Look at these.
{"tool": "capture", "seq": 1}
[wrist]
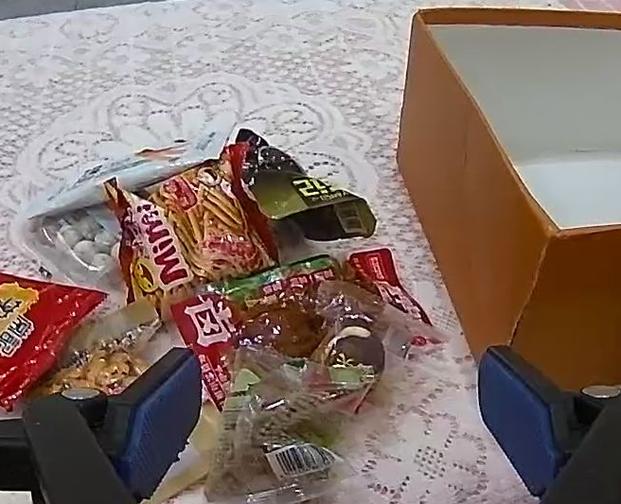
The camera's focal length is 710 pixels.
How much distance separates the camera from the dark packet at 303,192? 39 centimetres
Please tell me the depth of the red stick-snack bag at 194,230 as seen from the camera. 38 centimetres
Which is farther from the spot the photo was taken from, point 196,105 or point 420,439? point 196,105
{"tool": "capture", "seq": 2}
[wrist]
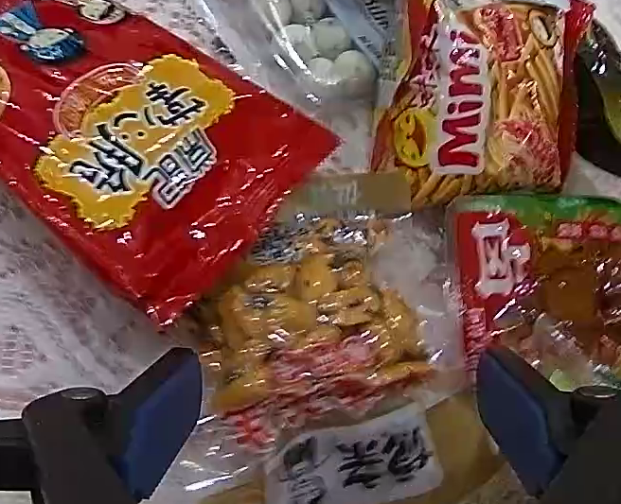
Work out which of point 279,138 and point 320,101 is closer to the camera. point 279,138
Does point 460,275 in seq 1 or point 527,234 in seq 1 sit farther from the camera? point 460,275 in seq 1
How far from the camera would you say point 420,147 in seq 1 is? 44 centimetres
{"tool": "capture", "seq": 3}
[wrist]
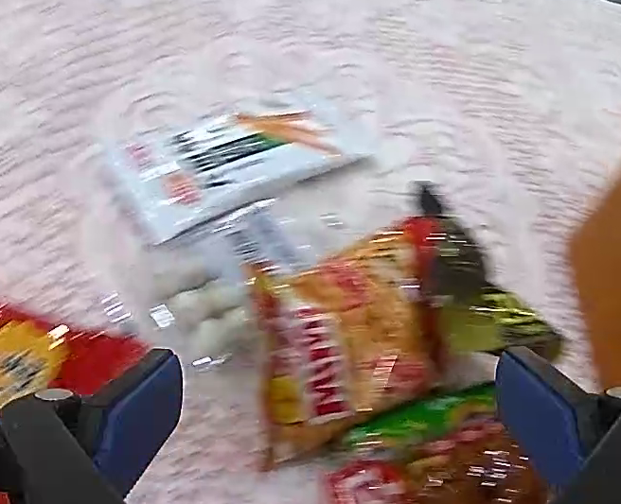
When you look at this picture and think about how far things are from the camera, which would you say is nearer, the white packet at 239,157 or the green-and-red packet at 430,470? the green-and-red packet
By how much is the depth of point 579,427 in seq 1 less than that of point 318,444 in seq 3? 16 centimetres
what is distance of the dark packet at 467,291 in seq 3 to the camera 28 centimetres
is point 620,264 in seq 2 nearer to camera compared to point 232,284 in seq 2 no
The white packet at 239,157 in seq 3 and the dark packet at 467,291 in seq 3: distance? 14 centimetres
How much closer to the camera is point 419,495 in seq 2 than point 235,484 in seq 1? 10 centimetres
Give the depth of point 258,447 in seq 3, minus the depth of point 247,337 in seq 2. 10 centimetres
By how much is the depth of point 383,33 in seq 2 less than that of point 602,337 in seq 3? 8 centimetres
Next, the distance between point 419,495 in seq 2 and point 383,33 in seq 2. 16 centimetres
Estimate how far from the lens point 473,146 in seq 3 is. 43 centimetres
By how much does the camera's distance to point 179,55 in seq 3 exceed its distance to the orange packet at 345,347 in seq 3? 15 centimetres
